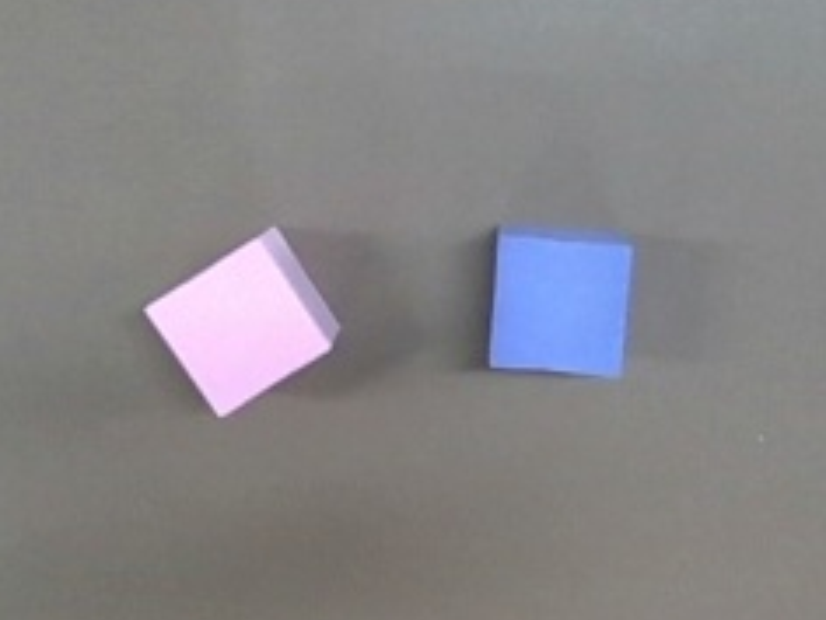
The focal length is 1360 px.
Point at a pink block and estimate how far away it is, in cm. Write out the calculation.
Location: (243, 324)
Endpoints: (183, 364), (309, 282)
Apparent size = sqrt((309 - 183)^2 + (364 - 282)^2) = 150 px
Real size: about 6.7 cm
Depth = focal length * real size / apparent size = 1360 * 6.7 / 150 = 60.7 cm
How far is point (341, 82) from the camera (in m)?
0.65
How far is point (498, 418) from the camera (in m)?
0.68
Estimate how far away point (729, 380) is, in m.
0.67
